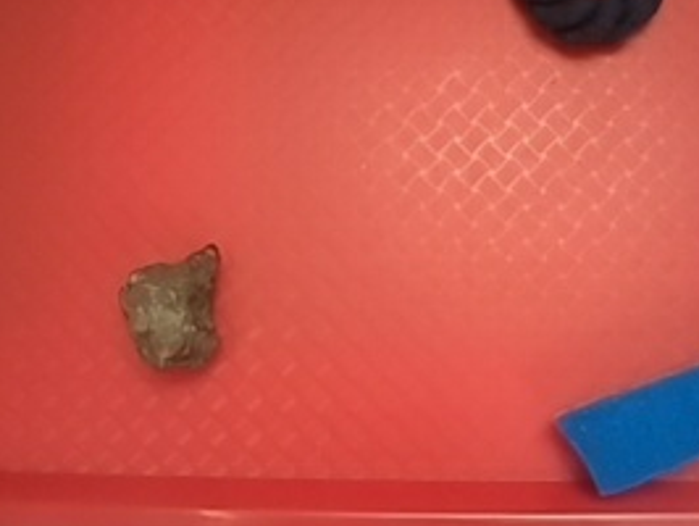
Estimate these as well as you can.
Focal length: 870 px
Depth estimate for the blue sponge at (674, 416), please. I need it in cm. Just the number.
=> 26.8
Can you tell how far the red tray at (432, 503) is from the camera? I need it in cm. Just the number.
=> 27.3
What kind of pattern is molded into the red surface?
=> It has a crisscross, woven-looking pattern.
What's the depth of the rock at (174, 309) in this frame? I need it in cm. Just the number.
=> 26.6
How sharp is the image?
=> The image is rather soft and slightly blurry.
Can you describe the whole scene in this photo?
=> A red surface with a raised edge, like a tray, fills the view. A lumpy grayish-brown object that looks like a rock sits on the left, and a flat blue piece is partly in view at the lower right. A dark, ridged object is cut off by the top edge.
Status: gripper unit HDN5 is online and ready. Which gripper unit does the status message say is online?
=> The status message says unit HDN5 is online.
